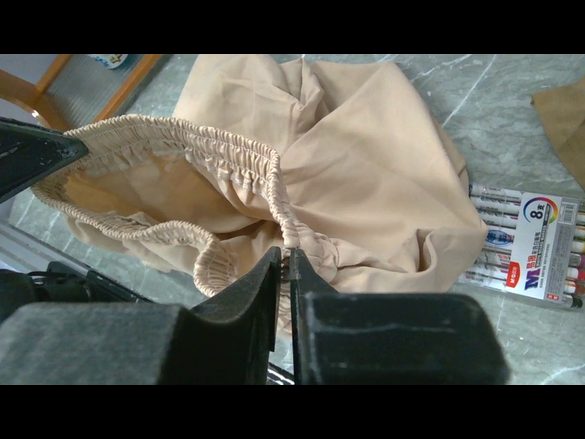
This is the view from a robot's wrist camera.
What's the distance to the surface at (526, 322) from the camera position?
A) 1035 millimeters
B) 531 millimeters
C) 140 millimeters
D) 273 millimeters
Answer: D)
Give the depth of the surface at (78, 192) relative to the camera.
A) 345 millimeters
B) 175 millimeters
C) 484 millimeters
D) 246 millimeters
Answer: D)
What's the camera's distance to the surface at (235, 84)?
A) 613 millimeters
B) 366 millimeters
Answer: B)
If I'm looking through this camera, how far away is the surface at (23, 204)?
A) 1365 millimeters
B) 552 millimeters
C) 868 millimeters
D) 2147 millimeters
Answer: B)
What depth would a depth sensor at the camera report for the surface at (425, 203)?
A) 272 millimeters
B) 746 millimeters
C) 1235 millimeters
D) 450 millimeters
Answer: A)
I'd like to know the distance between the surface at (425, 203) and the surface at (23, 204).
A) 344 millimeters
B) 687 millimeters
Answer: B)
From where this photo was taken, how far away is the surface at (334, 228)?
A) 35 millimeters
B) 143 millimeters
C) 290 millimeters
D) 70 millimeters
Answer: C)
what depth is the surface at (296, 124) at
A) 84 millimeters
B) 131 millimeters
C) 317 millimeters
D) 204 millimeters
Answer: C)
